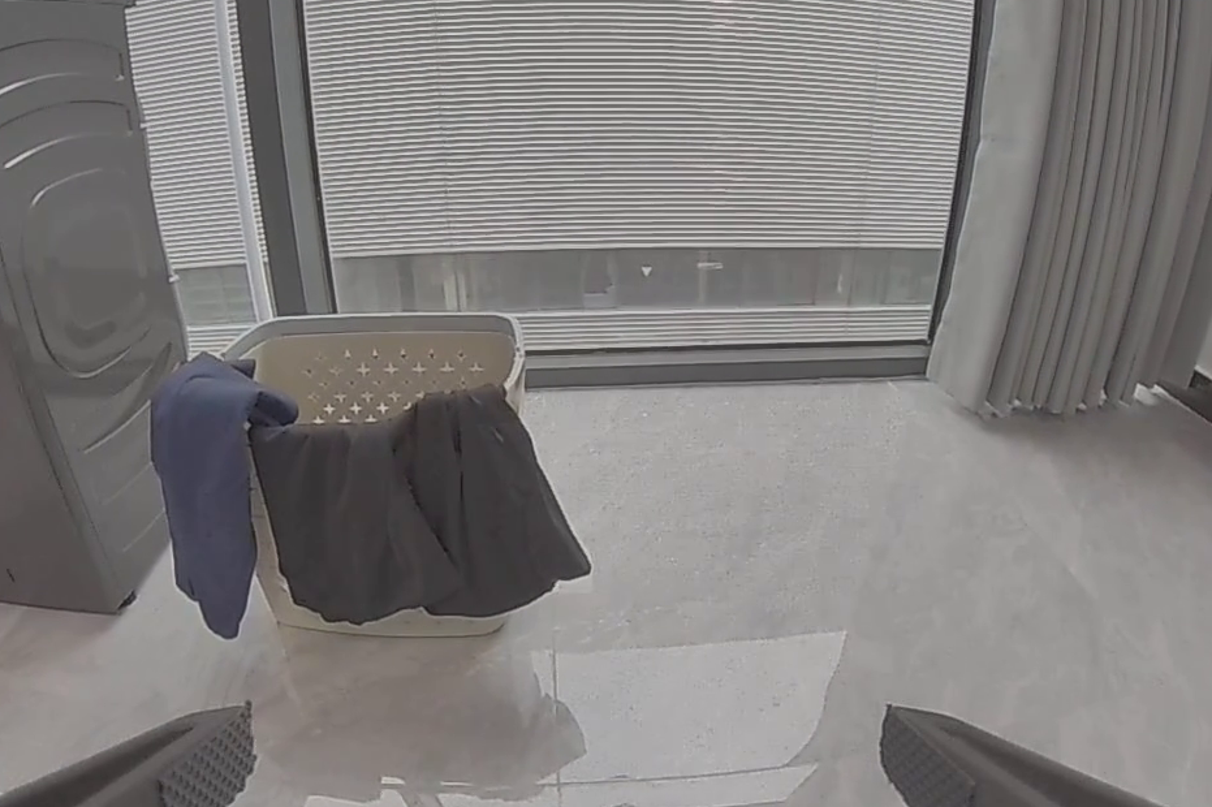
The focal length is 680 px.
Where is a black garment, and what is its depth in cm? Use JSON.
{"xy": [431, 504], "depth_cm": 67.7}
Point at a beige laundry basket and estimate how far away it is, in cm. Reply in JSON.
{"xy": [344, 366], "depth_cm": 92.2}
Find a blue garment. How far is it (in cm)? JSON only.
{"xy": [205, 414], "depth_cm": 64.9}
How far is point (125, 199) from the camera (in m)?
0.870
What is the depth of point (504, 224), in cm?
140.9
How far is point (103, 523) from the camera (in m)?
0.811
